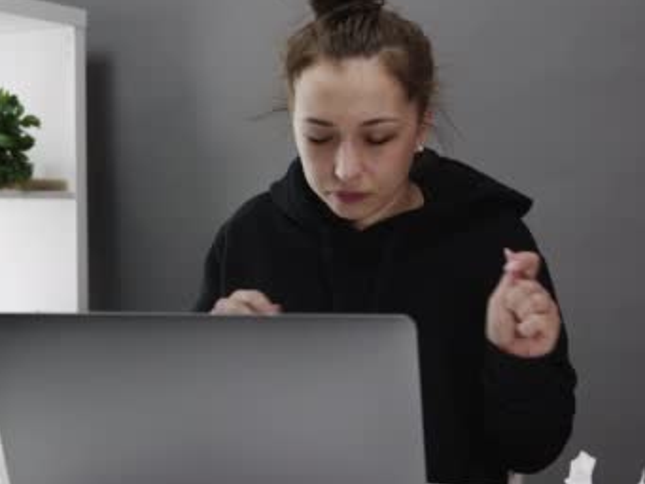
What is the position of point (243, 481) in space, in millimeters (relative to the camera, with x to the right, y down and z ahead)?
(-65, 197, 1032)

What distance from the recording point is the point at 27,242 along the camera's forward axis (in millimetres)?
3364

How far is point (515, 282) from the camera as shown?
1.39 metres

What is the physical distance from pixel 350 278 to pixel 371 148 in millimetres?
240

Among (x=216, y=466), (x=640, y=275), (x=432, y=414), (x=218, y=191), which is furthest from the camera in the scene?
(x=218, y=191)

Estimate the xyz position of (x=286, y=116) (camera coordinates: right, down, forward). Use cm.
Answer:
(-9, -33, 326)

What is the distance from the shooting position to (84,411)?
1.06 metres

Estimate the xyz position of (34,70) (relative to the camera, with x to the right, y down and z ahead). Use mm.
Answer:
(-771, -460, 3342)

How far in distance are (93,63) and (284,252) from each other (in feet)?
5.32

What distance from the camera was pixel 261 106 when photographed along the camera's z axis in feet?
10.6

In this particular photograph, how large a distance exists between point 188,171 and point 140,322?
2315mm

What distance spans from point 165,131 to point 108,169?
8.5 inches

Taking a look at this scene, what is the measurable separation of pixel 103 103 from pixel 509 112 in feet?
3.85

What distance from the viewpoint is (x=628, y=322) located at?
2.79 m

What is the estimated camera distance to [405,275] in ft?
6.30

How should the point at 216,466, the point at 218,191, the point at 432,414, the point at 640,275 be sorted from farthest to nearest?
the point at 218,191, the point at 640,275, the point at 432,414, the point at 216,466

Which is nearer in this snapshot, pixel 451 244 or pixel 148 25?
pixel 451 244

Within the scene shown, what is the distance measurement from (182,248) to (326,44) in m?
1.56

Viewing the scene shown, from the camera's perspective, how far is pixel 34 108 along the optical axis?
335 centimetres

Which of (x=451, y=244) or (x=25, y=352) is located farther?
(x=451, y=244)

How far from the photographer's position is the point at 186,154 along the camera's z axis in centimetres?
333

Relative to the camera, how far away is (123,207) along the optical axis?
135 inches

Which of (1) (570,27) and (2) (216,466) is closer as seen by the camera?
(2) (216,466)
